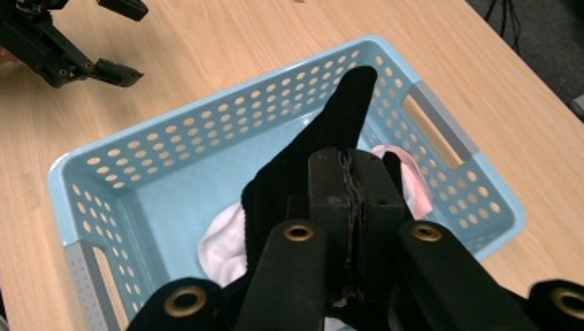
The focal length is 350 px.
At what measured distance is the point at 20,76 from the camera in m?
0.378

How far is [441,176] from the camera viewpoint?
317 millimetres

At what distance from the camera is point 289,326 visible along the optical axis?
0.166 feet

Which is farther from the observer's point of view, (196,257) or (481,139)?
(481,139)

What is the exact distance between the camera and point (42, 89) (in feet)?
1.225

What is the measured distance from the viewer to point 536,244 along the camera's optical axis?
0.335 m

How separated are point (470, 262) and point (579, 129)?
457mm

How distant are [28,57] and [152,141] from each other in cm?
11.6

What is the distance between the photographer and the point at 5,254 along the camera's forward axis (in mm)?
308

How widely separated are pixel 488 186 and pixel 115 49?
0.406 metres

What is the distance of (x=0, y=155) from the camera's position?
0.342 metres

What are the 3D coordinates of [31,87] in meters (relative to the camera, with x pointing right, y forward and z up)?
(-0.269, 0.373, 0.081)

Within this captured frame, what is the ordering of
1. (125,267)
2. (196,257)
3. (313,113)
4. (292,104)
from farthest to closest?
(313,113) → (292,104) → (196,257) → (125,267)

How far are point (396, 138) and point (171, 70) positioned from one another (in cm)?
25.6

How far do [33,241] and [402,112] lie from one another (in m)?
0.348

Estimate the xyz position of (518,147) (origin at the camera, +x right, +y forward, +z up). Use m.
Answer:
(0.254, 0.378, 0.020)

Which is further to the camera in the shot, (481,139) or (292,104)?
(481,139)

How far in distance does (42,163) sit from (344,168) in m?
0.347

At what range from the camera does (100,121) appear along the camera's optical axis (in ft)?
1.190

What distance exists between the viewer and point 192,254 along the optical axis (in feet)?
1.027

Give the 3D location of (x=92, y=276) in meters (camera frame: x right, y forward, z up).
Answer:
(-0.125, 0.229, -0.070)

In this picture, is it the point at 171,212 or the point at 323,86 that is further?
the point at 323,86

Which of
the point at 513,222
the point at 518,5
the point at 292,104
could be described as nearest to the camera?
the point at 513,222
